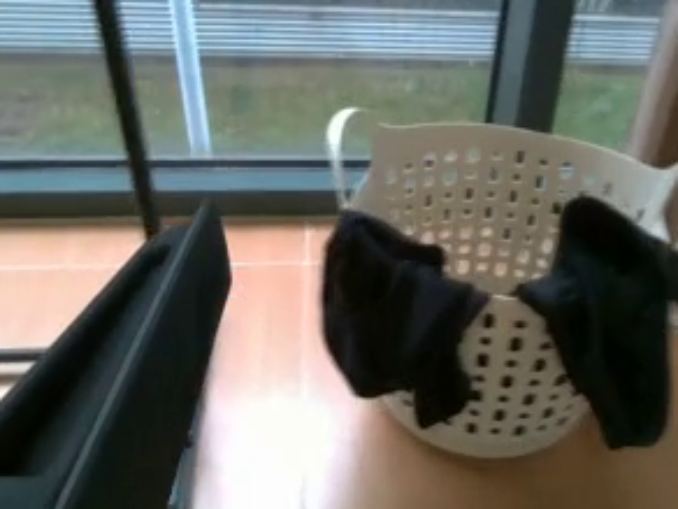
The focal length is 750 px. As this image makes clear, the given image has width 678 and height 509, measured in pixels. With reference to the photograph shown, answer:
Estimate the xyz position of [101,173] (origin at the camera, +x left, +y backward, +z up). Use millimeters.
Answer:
(436, -1479, 150)

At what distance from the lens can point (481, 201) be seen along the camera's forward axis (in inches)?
44.50

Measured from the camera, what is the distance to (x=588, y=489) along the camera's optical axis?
959mm

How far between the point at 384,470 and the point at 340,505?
79mm

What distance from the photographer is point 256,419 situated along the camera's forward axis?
102.9cm

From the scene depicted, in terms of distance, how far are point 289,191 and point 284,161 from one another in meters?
0.09

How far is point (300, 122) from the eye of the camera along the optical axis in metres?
1.45

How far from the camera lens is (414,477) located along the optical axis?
963 millimetres

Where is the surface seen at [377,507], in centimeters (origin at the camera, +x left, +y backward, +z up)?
(-4.9, -92.3, -31.2)

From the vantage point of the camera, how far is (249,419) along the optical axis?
3.377ft

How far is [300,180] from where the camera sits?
57.52 inches

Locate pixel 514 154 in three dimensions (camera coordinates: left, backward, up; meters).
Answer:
(-0.257, -1.080, 0.146)

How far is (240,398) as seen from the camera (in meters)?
1.06

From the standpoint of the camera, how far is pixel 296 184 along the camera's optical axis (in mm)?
1453
